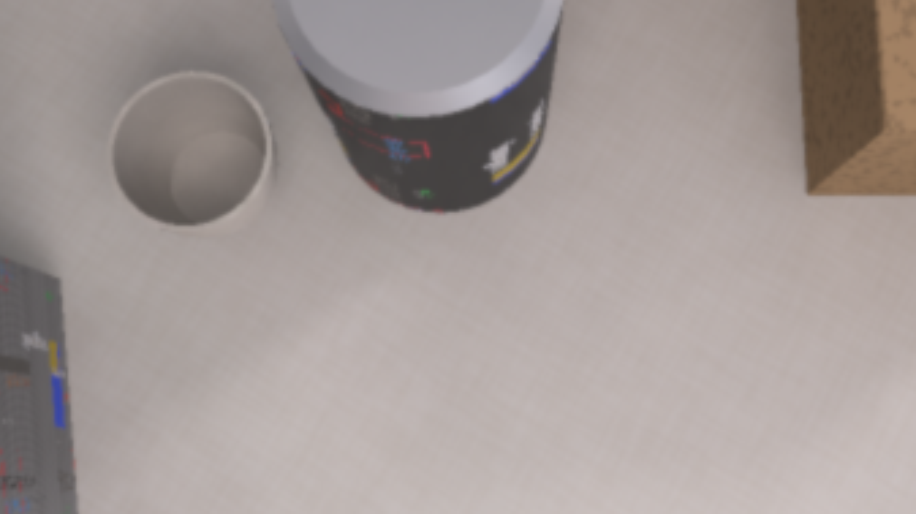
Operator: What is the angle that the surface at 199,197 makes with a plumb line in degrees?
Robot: 90
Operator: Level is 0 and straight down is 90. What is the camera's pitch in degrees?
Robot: 81
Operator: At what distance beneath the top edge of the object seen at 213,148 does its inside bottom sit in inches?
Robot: 1.5
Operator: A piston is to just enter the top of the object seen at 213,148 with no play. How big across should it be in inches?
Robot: 1.7
